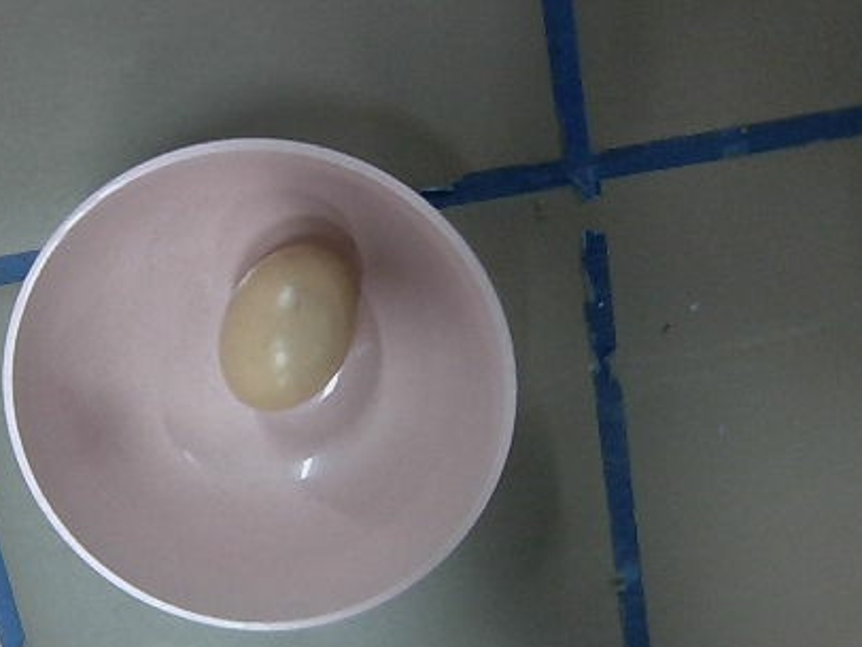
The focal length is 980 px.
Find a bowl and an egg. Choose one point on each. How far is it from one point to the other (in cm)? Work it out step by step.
Bowl: at (236, 516), depth ≈ 31.6 cm
Egg: at (289, 325), depth ≈ 28.8 cm
Offset in the image plane ≈ 6.2 cm
Depth offset = 31.6 - 28.8 = 2.8 cm
Straight-line distance = √(offset in the image plane² + depth offset²) = √(6.2² + 2.8²) = 6.8 cm
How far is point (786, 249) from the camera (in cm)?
32.0
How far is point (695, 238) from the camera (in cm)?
31.9
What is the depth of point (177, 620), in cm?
35.2
